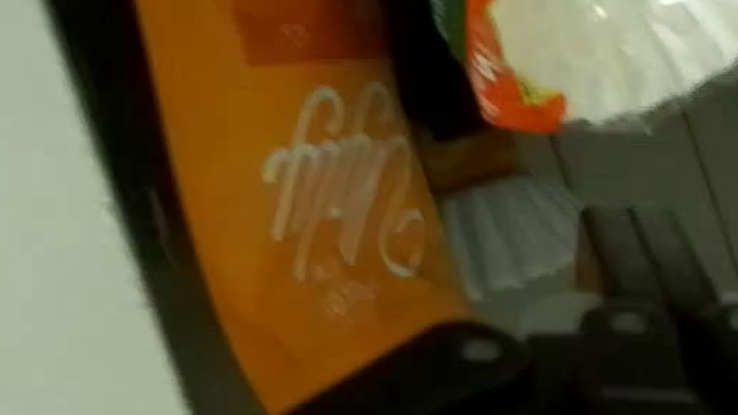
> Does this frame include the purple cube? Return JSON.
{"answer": false}
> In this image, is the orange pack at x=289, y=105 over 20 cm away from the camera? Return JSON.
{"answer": true}
